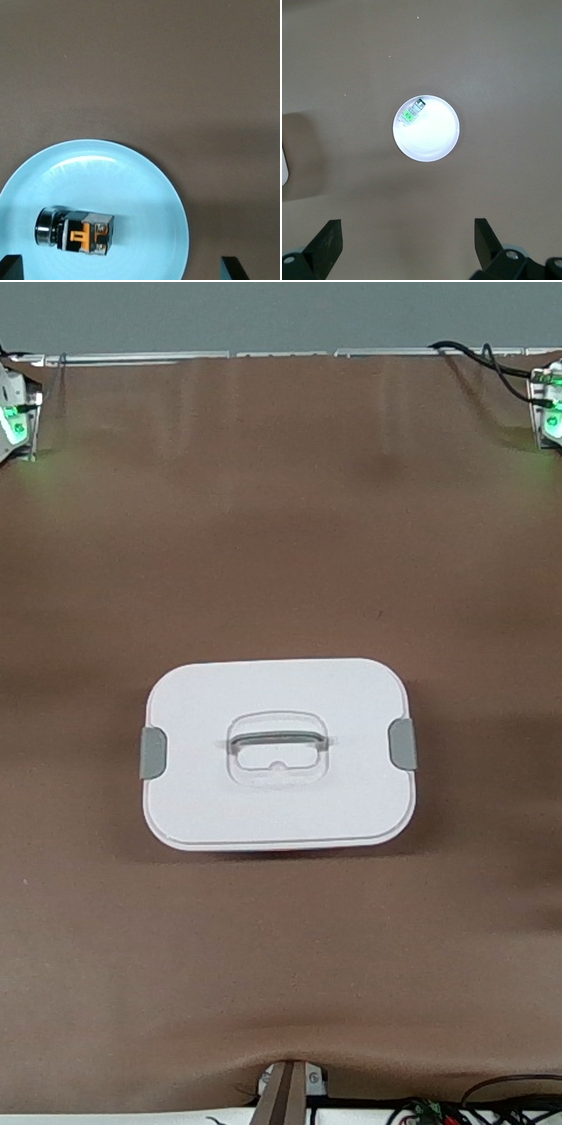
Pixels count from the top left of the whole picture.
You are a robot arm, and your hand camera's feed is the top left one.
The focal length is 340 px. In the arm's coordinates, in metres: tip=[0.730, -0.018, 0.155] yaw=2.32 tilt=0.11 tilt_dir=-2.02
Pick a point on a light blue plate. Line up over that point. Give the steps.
Light blue plate: pixel (148, 195)
Spot straight below the gripper: (138, 215)
Error right in the image ≈ 0.010 m
Error up in the image ≈ 0.019 m
Image right, in the arm's axes = (cos(yaw), sin(yaw)) = (cos(2.32), sin(2.32)) = (-0.681, 0.732)
Image up, in the arm's axes = (-sin(yaw), cos(yaw)) = (-0.732, -0.681)
Move = error right × image right + error up × image up = 0.010 × (-0.681, 0.732) + 0.019 × (-0.732, -0.681) = (-0.021, -0.006) m
Goal = tip + move = (0.730, -0.018) + (-0.021, -0.006) = (0.709, -0.024) m
Distance to move = √((-0.021)² + (-0.006)²) = 0.022 m
Lined up to begin with (within 0.02 m)? 0.022 ≥ 0.02, so no
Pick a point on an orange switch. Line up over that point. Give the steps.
Orange switch: pixel (74, 235)
Spot straight below the gripper: (138, 215)
Error right in the image ≈ -0.055 m
Error up in the image ≈ -0.010 m
Image right, in the arm's axes = (cos(yaw), sin(yaw)) = (cos(2.32), sin(2.32)) = (-0.681, 0.732)
Image up, in the arm's axes = (-sin(yaw), cos(yaw)) = (-0.732, -0.681)
Move = error right × image right + error up × image up = -0.055 × (-0.681, 0.732) + (-0.010) × (-0.732, -0.681) = (0.045, -0.033) m
Goal = tip + move = (0.730, -0.018) + (0.045, -0.033) = (0.775, -0.051) m
Distance to move = √(0.045² + (-0.033)²) = 0.056 m
Lined up to begin with (within 0.02 m)? 0.056 ≥ 0.02, so no
